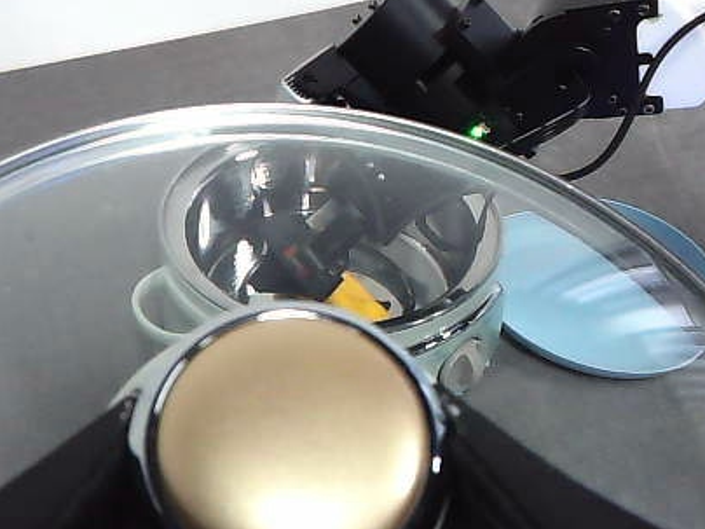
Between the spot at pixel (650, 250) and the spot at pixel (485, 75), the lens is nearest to the spot at pixel (650, 250).
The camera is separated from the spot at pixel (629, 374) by 60.2 centimeters.
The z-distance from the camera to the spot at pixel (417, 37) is 44.0 centimeters.
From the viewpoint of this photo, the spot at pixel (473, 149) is 19.6 centimeters away.
